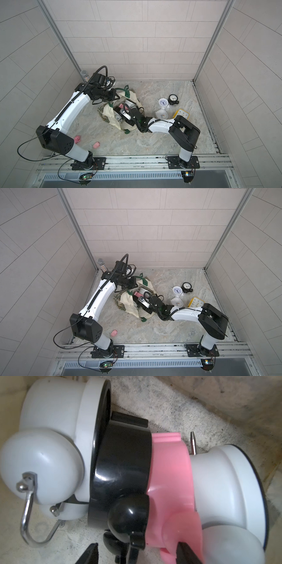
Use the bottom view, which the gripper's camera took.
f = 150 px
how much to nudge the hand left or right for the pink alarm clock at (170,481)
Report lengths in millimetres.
23 millimetres right, approximately.
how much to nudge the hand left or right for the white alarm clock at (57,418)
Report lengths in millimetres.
57 millimetres left, approximately.
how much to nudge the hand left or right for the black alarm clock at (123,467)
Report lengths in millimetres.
12 millimetres left, approximately.
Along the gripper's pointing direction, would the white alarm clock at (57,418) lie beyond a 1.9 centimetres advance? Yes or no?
Yes
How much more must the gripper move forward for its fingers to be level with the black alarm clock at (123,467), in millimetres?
Approx. 30 millimetres.
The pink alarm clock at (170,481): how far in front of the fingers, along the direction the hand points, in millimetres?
The pink alarm clock at (170,481) is 31 millimetres ahead.
